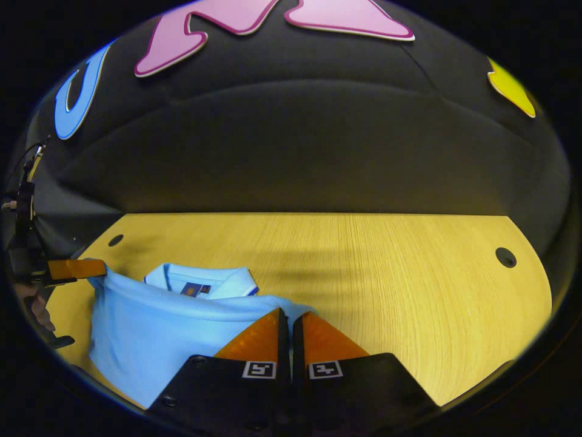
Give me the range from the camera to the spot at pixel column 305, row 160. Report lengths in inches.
I'd say 9.5 in.

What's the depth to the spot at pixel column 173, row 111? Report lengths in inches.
The camera is 7.6 in from the spot at pixel column 173, row 111.

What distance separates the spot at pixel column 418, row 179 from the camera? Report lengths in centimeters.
Estimated at 23.2 cm.

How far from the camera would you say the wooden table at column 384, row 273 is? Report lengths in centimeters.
19.3 cm or so.

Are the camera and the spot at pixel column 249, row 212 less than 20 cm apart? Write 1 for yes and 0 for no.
0

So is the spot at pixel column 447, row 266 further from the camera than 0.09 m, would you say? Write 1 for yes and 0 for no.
1

